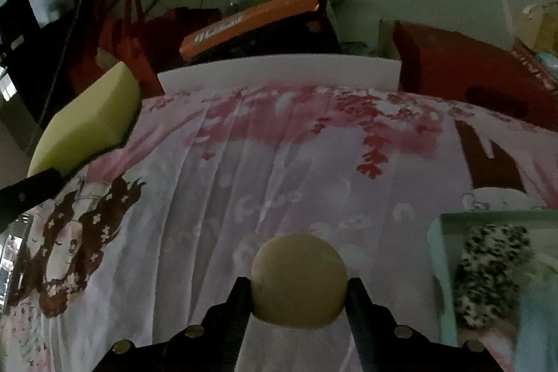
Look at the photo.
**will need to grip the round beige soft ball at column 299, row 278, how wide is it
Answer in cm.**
~4.4 cm

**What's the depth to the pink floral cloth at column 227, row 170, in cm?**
~24.2 cm

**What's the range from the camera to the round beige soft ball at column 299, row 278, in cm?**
~10.9 cm

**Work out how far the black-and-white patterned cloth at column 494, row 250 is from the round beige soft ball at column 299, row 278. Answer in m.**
~0.122 m

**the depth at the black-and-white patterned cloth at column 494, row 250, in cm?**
~12.1 cm

